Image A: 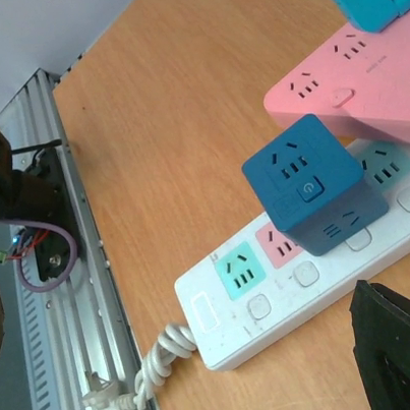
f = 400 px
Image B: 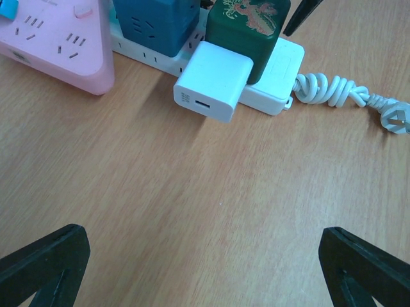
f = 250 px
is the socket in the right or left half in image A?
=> right
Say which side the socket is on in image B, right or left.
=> left
